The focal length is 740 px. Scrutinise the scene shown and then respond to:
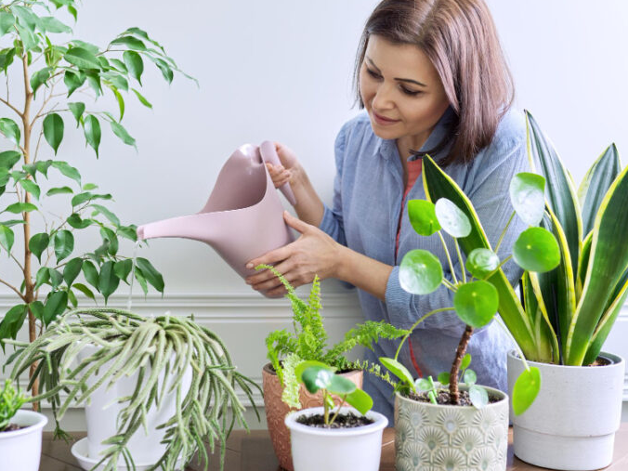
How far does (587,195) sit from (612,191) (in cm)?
15

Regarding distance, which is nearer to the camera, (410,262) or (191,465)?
(410,262)

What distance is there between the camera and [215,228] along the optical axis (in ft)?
3.82

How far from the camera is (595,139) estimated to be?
5.62 ft

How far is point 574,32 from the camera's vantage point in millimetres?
1675

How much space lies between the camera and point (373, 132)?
1.51m

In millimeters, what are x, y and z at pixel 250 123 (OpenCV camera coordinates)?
(-143, -252, 1647)

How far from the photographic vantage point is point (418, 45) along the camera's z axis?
128 cm

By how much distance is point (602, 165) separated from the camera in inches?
47.1

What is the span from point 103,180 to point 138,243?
24cm

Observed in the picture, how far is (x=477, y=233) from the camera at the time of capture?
3.42 ft

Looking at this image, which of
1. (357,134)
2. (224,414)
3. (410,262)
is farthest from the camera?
(357,134)

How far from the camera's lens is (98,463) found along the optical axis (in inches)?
38.5

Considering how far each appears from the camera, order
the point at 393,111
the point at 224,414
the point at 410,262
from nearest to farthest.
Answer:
the point at 410,262 < the point at 224,414 < the point at 393,111

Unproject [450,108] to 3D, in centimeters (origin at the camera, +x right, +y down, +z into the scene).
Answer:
(26, -24, 142)

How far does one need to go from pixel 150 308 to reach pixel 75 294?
176 mm

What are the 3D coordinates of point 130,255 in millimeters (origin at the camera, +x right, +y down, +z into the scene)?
(-410, 46, 1636)

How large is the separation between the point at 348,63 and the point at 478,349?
685 millimetres

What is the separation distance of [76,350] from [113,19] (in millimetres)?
905

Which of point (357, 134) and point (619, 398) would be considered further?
point (357, 134)

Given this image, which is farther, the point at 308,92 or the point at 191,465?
the point at 308,92

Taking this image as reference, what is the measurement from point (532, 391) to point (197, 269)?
958 mm

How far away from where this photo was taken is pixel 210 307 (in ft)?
5.48
